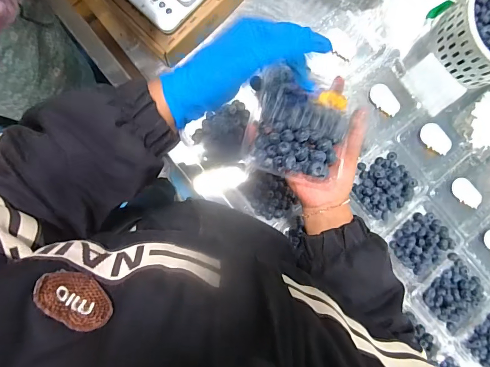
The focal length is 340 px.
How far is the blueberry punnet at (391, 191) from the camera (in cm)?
59.3
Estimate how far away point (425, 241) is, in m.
0.58
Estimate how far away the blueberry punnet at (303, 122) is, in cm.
35.8
